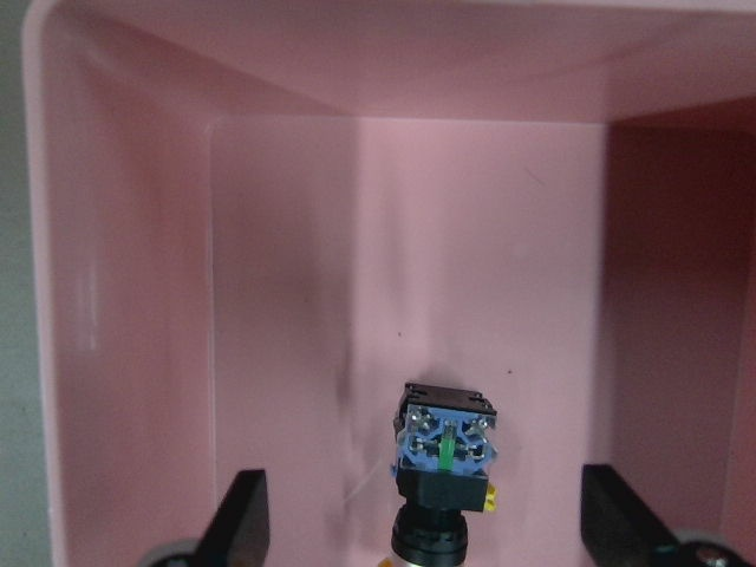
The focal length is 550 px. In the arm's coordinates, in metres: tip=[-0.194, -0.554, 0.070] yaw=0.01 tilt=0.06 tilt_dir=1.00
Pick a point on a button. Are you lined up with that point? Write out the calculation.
Button: at (445, 467)
Going straight down, the gripper lands at: (411, 441)
Error right in the picture ≈ 0.012 m
Error up in the picture ≈ -0.010 m
Picture right, in the arm's axes = (cos(yaw), sin(yaw)) = (cos(0.01), sin(0.01)) = (1.000, 0.010)
Picture up, in the arm's axes = (-sin(yaw), cos(yaw)) = (-0.010, 1.000)
Move = error right · picture right + error up · picture up = 0.012 · (1.000, 0.010) + (-0.010) · (-0.010, 1.000) = (0.012, -0.010) m
Goal = tip + move = (-0.194, -0.554) + (0.012, -0.010) = (-0.182, -0.564) m
Distance to move = √(0.012² + (-0.010)²) = 0.016 m
Lined up (within 0.02 m)? 0.016 < 0.02, so yes
